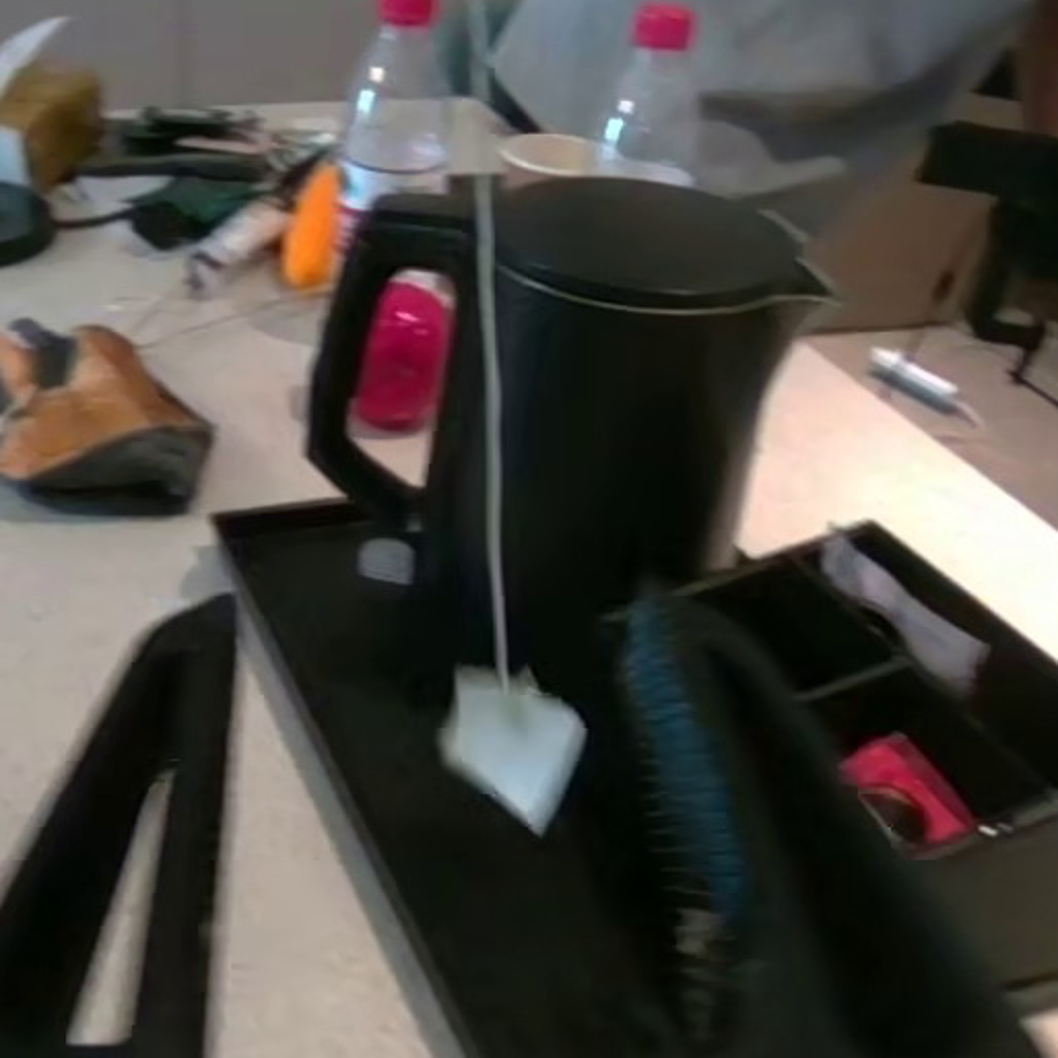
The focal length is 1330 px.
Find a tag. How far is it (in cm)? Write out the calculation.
Position in the image: (518, 733)
Edges: (476, 785), (543, 694)
Size in the image = sqrt((543 - 476)^2 + (785 - 694)^2) = 113 px
True size ≈ 4.5 cm
Distance from the camera = focal length * true size / size in the image = 1330 * 4.5 / 113 = 53.0 cm
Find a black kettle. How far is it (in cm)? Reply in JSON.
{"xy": [665, 289], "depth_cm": 46.5}
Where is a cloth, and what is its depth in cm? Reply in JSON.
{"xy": [856, 25], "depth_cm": 106.9}
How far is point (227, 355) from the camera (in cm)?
83.9
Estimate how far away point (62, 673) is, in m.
0.583
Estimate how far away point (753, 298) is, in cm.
47.2
